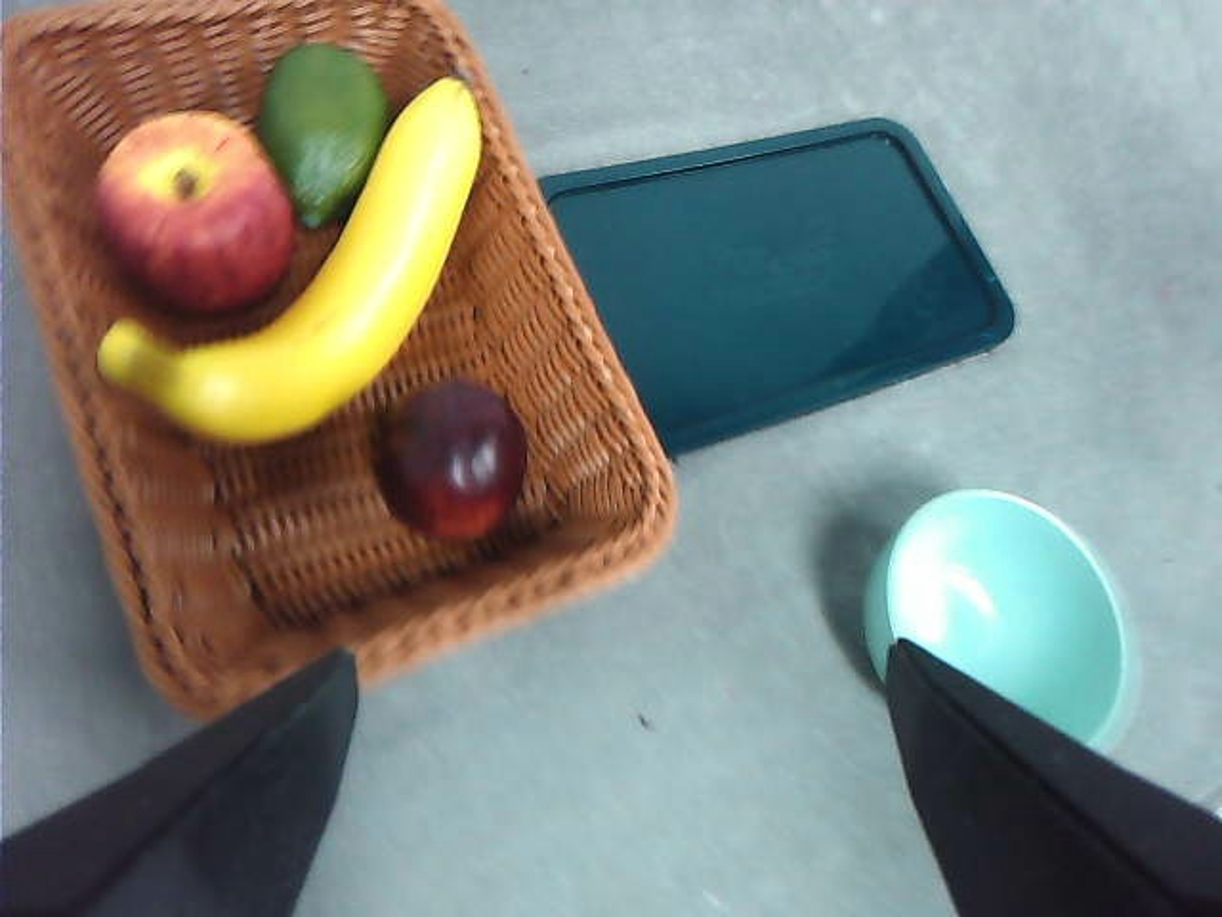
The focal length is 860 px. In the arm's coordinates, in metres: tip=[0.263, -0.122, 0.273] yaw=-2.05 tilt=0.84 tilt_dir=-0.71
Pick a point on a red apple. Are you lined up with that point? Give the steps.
Red apple: pixel (189, 211)
Spot straight below the gripper: (476, 810)
Gap right in the image ≈ -0.124 m
Gap up in the image ≈ 0.195 m
Image right, in the arm's axes = (cos(yaw), sin(yaw)) = (cos(-2.05), sin(-2.05)) = (-0.461, -0.887)
Image up, in the arm's axes = (-sin(yaw), cos(yaw)) = (0.887, -0.461)
Move = gap right × image right + gap up × image up = -0.124 × (-0.461, -0.887) + 0.195 × (0.887, -0.461) = (0.230, 0.020) m
New position = tip + move = (0.263, -0.122) + (0.230, 0.020) = (0.493, -0.102) m
Length of the move = √(0.230² + 0.020²) = 0.231 m
Lined up (within 0.02 m)? 0.231 ≥ 0.02, so no
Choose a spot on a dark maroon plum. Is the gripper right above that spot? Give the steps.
Dark maroon plum: pixel (451, 459)
Spot straight below the gripper: (476, 810)
Gap right in the image ≈ -0.023 m
Gap up in the image ≈ 0.114 m
Image right, in the arm's axes = (cos(yaw), sin(yaw)) = (cos(-2.05), sin(-2.05)) = (-0.461, -0.887)
Image up, in the arm's axes = (-sin(yaw), cos(yaw)) = (0.887, -0.461)
Move = gap right × image right + gap up × image up = -0.023 × (-0.461, -0.887) + 0.114 × (0.887, -0.461) = (0.112, -0.032) m
New position = tip + move = (0.263, -0.122) + (0.112, -0.032) = (0.375, -0.154) m
Length of the move = √(0.112² + (-0.032)²) = 0.116 m
Lined up (within 0.02 m)? 0.116 ≥ 0.02, so no
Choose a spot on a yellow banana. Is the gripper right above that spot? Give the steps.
Yellow banana: pixel (325, 316)
Spot straight below the gripper: (476, 810)
Gap right in the image ≈ -0.076 m
Gap up in the image ≈ 0.175 m
Image right, in the arm's axes = (cos(yaw), sin(yaw)) = (cos(-2.05), sin(-2.05)) = (-0.461, -0.887)
Image up, in the arm's axes = (-sin(yaw), cos(yaw)) = (0.887, -0.461)
Move = gap right × image right + gap up × image up = -0.076 × (-0.461, -0.887) + 0.175 × (0.887, -0.461) = (0.190, -0.013) m
New position = tip + move = (0.263, -0.122) + (0.190, -0.013) = (0.453, -0.135) m
Length of the move = √(0.190² + (-0.013)²) = 0.190 m
Lined up (within 0.02 m)? 0.190 ≥ 0.02, so no
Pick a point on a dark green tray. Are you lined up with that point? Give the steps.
Dark green tray: pixel (772, 276)
Spot straight below the gripper: (476, 810)
Gap right in the image ≈ 0.142 m
Gap up in the image ≈ 0.273 m
Image right, in the arm's axes = (cos(yaw), sin(yaw)) = (cos(-2.05), sin(-2.05)) = (-0.461, -0.887)
Image up, in the arm's axes = (-sin(yaw), cos(yaw)) = (0.887, -0.461)
Move = gap right × image right + gap up × image up = 0.142 × (-0.461, -0.887) + 0.273 × (0.887, -0.461) = (0.177, -0.252) m
New position = tip + move = (0.263, -0.122) + (0.177, -0.252) = (0.440, -0.374) m
Length of the move = √(0.177² + (-0.252)²) = 0.308 m
Lined up (within 0.02 m)? 0.308 ≥ 0.02, so no
